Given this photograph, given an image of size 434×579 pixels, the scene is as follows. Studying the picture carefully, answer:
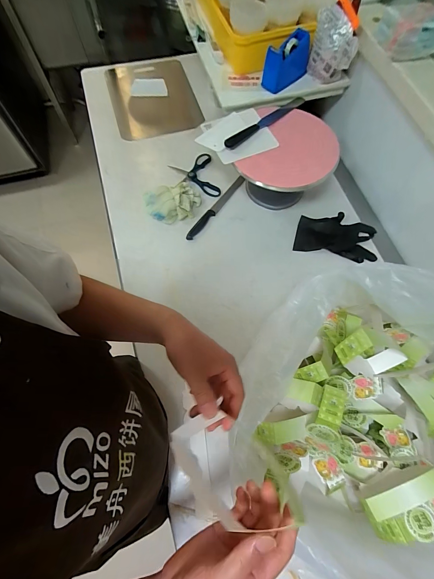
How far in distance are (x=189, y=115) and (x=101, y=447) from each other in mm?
1087

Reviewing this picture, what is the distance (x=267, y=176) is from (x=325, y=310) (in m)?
0.46

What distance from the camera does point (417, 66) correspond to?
72.3 cm

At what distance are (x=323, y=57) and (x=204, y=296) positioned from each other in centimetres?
72.6

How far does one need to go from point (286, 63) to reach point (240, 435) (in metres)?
0.94

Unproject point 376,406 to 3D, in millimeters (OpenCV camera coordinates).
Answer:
(306, 232, 493)

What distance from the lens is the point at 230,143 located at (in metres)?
0.76

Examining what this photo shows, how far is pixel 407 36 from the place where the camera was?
689 mm

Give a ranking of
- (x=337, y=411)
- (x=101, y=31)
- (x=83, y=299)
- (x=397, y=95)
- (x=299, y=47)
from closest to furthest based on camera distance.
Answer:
(x=83, y=299) → (x=337, y=411) → (x=397, y=95) → (x=299, y=47) → (x=101, y=31)

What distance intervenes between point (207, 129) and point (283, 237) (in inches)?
13.89

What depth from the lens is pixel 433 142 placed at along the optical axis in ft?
2.41

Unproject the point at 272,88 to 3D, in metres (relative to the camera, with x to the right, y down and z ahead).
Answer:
(0.161, -0.555, 0.883)

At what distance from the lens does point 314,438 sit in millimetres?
439

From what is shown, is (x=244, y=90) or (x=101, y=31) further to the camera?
(x=101, y=31)

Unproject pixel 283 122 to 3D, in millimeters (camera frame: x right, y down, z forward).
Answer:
(180, -432, 817)

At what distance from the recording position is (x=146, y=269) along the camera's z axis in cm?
81.7

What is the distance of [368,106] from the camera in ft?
2.94

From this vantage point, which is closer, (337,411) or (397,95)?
(337,411)

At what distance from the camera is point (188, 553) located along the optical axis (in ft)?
0.83

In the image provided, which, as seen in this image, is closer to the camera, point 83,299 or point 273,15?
point 83,299

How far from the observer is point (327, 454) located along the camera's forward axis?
476 millimetres

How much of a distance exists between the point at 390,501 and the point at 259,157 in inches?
31.56

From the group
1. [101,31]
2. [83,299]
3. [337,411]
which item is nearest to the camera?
[83,299]
